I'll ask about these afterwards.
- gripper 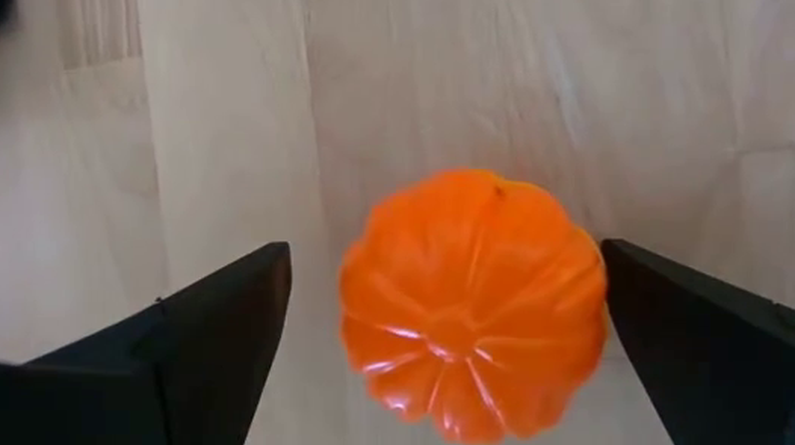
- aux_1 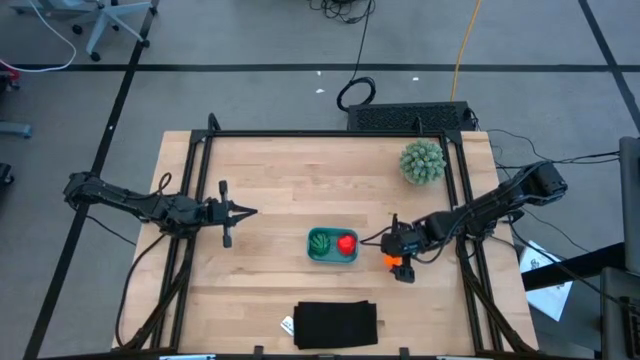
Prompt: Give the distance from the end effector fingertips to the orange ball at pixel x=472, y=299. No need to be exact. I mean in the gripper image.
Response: 3 centimeters

